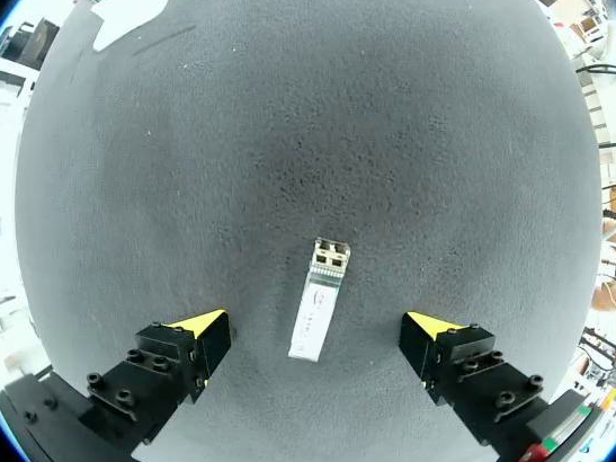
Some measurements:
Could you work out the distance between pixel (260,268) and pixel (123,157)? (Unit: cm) 10.2 cm
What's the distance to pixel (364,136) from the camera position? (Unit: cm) 9.1 cm
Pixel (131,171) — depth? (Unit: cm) 9.9 cm
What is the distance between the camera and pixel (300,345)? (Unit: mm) 97 mm
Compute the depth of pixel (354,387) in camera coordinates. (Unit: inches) 4.0 in
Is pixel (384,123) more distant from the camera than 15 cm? no
